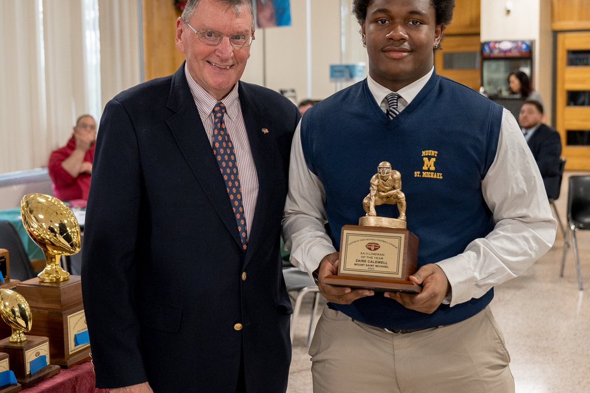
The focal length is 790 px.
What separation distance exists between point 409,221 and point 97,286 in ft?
2.35

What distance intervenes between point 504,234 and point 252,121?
0.66 metres

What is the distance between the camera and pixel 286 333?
1995 mm

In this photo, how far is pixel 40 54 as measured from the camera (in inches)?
273

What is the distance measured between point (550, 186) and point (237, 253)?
610cm

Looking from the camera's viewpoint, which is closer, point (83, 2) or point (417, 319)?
point (417, 319)

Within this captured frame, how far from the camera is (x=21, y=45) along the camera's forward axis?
671 centimetres

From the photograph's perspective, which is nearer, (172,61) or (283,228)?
(283,228)

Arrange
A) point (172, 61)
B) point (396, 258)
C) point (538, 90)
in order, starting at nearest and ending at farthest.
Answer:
point (396, 258), point (172, 61), point (538, 90)

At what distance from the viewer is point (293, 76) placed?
1149cm

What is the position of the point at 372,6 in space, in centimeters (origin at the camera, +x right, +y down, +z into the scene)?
(17, -43, 177)

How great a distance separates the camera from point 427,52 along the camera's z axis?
176 centimetres

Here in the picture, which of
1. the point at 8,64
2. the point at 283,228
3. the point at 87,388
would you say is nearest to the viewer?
the point at 283,228

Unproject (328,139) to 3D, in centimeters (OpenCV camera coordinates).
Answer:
(8, -13, 181)

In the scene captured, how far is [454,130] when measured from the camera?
5.67 ft

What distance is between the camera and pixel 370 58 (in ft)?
5.93

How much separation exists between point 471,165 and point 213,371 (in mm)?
760

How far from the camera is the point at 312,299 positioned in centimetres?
594

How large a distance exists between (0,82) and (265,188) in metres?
5.40

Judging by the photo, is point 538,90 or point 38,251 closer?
point 38,251

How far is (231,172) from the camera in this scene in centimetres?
186

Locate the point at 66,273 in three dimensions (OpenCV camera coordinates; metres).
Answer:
(-0.72, 0.24, 2.46)

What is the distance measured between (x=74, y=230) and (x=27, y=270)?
1803mm
